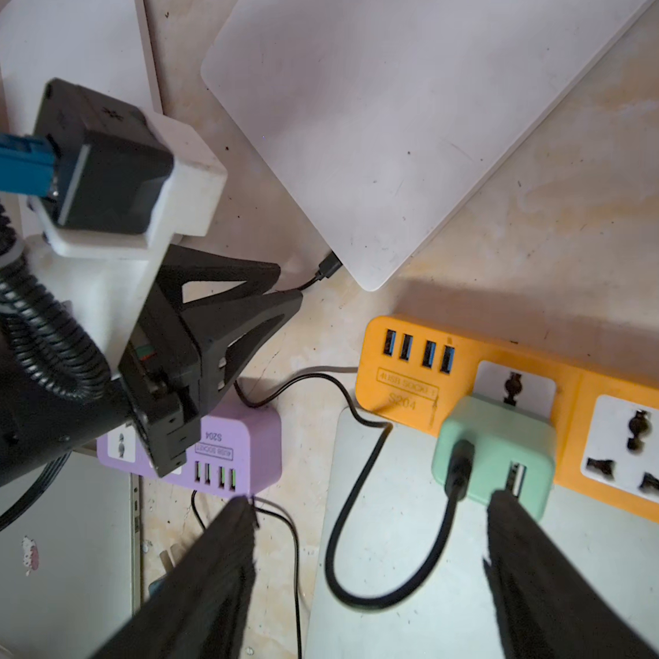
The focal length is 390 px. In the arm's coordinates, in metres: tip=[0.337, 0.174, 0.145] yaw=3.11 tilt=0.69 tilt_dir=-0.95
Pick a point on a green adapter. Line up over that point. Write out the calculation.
Green adapter: at (497, 457)
Where the gripper would land: (434, 461)
Offset right in the image ~ 0.023 m
Offset up in the image ~ 0.004 m
Image right, in the arm's axes = (cos(yaw), sin(yaw)) = (cos(3.11), sin(3.11)) = (-1.000, 0.032)
Image up, in the arm's axes = (-sin(yaw), cos(yaw)) = (-0.032, -1.000)
Move = offset right * image right + offset up * image up = 0.023 * (-1.000, 0.032) + 0.004 * (-0.032, -1.000) = (-0.023, -0.003) m
New position = tip + move = (0.337, 0.174) + (-0.023, -0.003) = (0.314, 0.171) m
Length of the move = sqrt((-0.023)**2 + (-0.003)**2) = 0.023 m
Lined up before moving (within 0.02 m)? 0.023 >= 0.02, so no
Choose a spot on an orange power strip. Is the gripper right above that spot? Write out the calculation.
Orange power strip: at (647, 447)
Where the gripper would land: (434, 461)
Offset right in the image ~ 0.074 m
Offset up in the image ~ 0.003 m
Image right, in the arm's axes = (cos(yaw), sin(yaw)) = (cos(3.11), sin(3.11)) = (-1.000, 0.032)
Image up, in the arm's axes = (-sin(yaw), cos(yaw)) = (-0.032, -1.000)
Move = offset right * image right + offset up * image up = 0.074 * (-1.000, 0.032) + 0.003 * (-0.032, -1.000) = (-0.074, -0.001) m
New position = tip + move = (0.337, 0.174) + (-0.074, -0.001) = (0.263, 0.173) m
Length of the move = sqrt((-0.074)**2 + (-0.001)**2) = 0.074 m
Lined up (within 0.02 m)? 0.074 >= 0.02, so no
